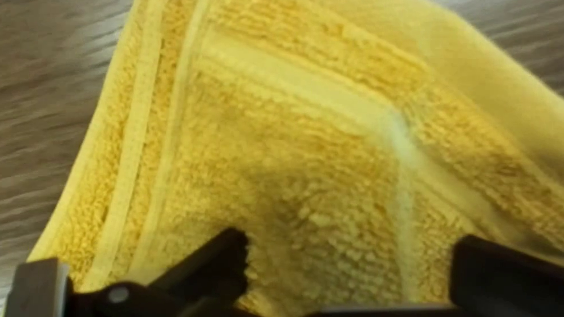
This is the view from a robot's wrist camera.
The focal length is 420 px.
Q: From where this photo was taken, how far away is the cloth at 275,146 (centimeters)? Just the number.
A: 14.2
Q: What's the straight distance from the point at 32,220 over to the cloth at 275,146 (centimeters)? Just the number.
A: 10.7
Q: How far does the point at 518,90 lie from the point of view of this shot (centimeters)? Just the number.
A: 13.0
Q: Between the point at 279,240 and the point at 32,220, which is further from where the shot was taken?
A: point at 32,220
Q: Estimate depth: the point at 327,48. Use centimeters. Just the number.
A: 13.9
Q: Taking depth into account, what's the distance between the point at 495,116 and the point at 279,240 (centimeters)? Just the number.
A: 8.0
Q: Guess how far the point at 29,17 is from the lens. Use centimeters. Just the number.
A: 15.9
